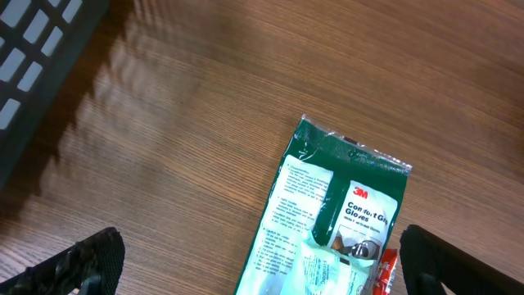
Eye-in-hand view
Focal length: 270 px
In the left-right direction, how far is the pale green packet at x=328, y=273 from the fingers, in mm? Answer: Right: 58 millimetres
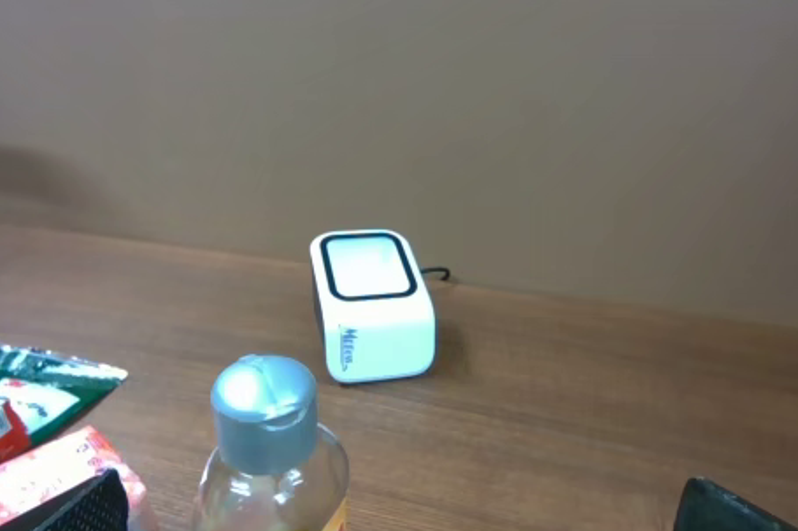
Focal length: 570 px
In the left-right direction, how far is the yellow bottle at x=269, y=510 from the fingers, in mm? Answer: Left: 41 millimetres
